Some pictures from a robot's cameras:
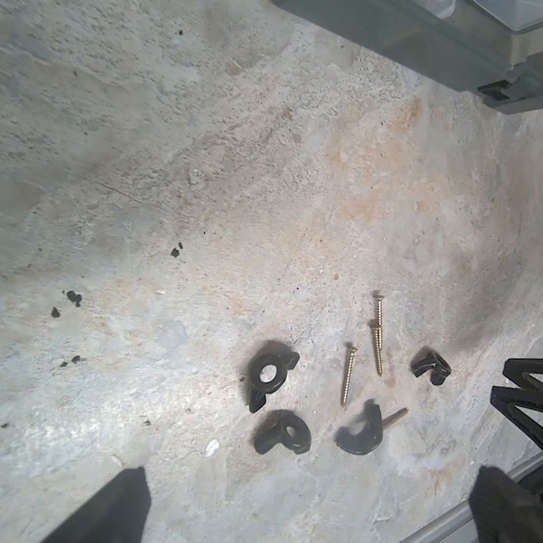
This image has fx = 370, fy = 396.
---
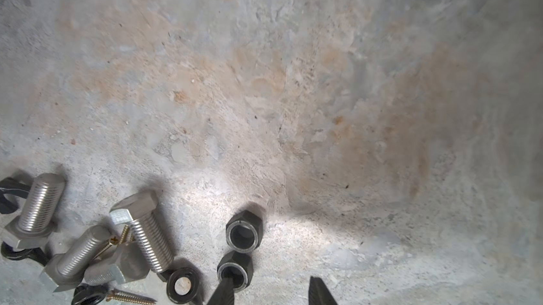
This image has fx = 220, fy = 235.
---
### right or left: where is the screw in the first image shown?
Right

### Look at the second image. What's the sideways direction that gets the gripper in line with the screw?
Left

